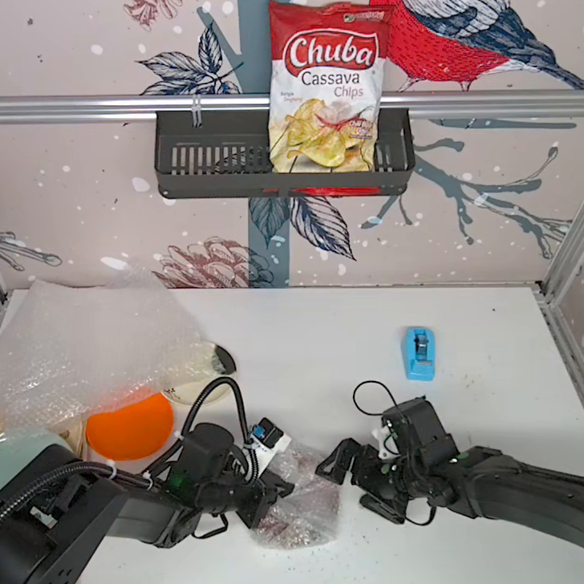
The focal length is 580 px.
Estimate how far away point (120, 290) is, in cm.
124.2
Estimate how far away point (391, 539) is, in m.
0.892
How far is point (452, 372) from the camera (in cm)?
109.4
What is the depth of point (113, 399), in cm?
101.8
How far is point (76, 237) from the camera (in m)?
1.163
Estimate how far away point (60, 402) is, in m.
0.989
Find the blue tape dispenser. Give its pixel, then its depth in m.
(421, 349), 1.080 m
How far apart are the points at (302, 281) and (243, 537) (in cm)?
57.8
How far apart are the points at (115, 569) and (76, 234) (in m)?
0.643
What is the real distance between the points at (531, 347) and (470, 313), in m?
0.132
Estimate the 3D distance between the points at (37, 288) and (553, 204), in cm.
99.9
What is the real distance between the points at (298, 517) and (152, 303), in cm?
54.5
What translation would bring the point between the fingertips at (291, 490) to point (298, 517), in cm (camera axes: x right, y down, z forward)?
0.6, 2.5, -5.8
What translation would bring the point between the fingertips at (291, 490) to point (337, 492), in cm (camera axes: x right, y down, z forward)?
7.3, 0.5, 1.1
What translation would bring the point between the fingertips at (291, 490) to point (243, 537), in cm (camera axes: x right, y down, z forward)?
-7.5, 6.9, -1.6
